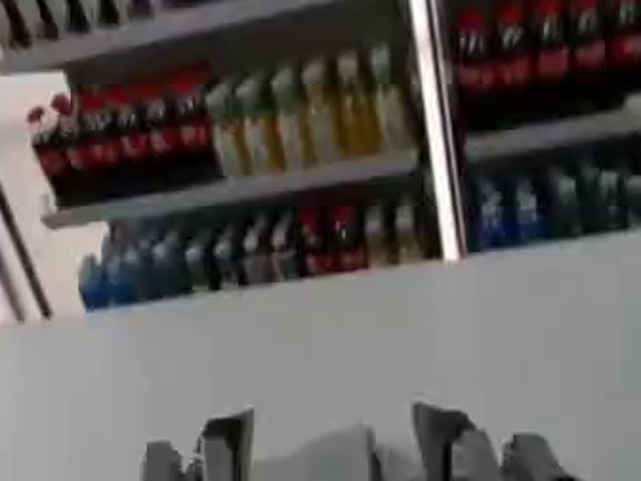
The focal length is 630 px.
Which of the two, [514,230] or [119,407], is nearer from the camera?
[119,407]

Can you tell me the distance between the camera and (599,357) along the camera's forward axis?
16.77 inches

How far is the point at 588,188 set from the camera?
52.05 inches

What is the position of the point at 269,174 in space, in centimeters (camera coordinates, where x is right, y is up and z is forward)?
(-11.0, 14.0, 140.1)

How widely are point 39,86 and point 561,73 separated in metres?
1.60

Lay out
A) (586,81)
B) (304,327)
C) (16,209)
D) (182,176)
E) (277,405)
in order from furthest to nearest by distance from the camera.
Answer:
1. (16,209)
2. (182,176)
3. (586,81)
4. (304,327)
5. (277,405)

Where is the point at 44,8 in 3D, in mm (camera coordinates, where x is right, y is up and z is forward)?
(-594, 495, 1400)

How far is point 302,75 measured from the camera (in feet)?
4.50

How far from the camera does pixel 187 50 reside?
5.389 ft

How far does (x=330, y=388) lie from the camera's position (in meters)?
0.46

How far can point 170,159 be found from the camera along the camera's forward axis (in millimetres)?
1445

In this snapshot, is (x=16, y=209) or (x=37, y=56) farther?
(x=16, y=209)

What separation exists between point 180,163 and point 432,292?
100.9 cm

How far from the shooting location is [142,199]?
4.712 feet

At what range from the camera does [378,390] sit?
1.447 feet

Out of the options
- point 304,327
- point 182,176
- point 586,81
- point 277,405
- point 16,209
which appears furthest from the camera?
point 16,209

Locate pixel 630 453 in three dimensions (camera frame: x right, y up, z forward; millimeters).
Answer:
(172, -118, 339)

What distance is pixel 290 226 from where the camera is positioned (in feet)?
5.00

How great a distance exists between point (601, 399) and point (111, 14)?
1.32m

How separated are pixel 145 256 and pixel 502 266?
109.7 cm

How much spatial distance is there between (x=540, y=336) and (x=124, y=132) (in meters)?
1.18

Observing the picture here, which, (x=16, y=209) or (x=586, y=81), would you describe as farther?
(x=16, y=209)

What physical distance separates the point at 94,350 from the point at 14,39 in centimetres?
108.7
